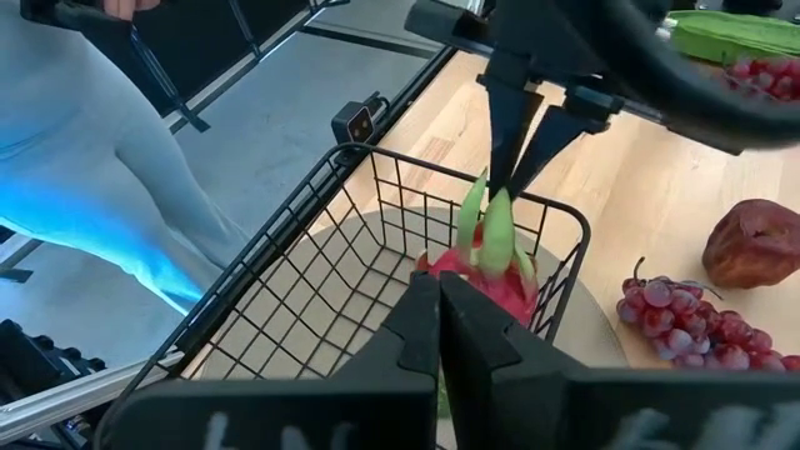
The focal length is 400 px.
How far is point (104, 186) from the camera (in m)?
0.76
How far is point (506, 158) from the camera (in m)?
0.24
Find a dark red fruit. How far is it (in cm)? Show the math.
Position in the image: (750, 244)
Endpoints: (750, 199), (750, 288)
Apparent size = 288 − 199 = 89 px
Actual size ≈ 7.3 cm
Depth = focal length × actual size ÷ apparent size = 400 × 7.3 ÷ 89 = 32.8 cm
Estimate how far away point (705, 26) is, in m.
0.51
